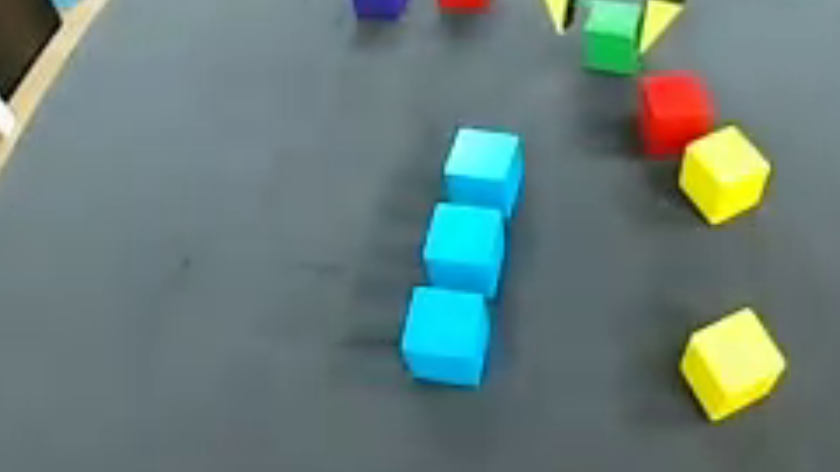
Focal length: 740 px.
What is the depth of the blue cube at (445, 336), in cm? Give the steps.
Actual span ≈ 3.9 cm
Opposite edges: (438, 382), (453, 293)
Span in the image = √((453 − 438)² + (382 − 293)²) = 90 px
Distance = focal length × actual span ÷ span in the image = 740 × 3.9 ÷ 90 = 32.1 cm
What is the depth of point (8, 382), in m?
0.337
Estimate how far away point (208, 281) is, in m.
0.362
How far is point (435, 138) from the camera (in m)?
0.402
